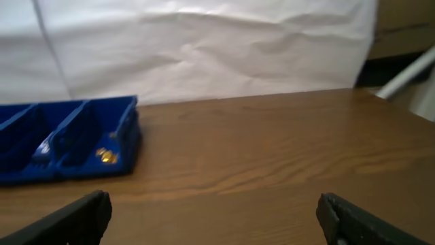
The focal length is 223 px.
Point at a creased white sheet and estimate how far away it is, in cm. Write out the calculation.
Location: (205, 48)
Endpoints: (57, 52), (367, 52)
Span in the image = 367 - 57 = 310 px
True span: about 79.8 cm
Depth = focal length * true span / span in the image = 223 * 79.8 / 310 = 57.4 cm
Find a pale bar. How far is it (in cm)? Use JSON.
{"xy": [407, 76], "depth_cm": 76.3}
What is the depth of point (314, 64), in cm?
62.1
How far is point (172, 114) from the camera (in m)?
0.559
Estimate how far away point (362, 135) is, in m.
0.450
